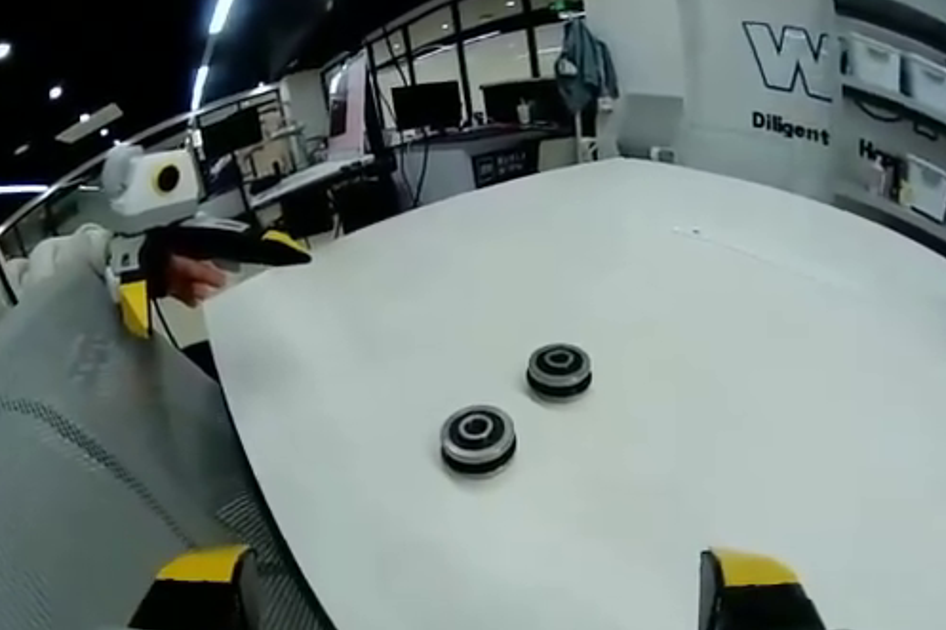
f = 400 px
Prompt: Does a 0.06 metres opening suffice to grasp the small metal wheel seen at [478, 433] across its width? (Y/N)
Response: Y

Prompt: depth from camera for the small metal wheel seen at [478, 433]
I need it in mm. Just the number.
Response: 222

